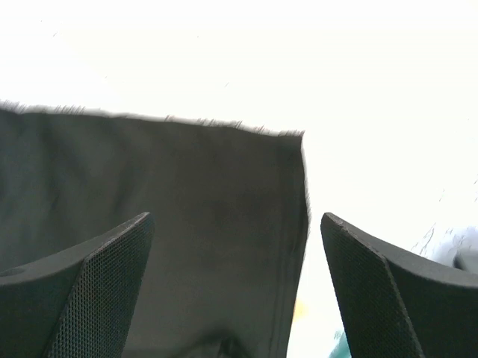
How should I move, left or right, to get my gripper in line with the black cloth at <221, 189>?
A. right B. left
B
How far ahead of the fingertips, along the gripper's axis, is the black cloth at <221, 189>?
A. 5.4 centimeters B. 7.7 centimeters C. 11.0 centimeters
B
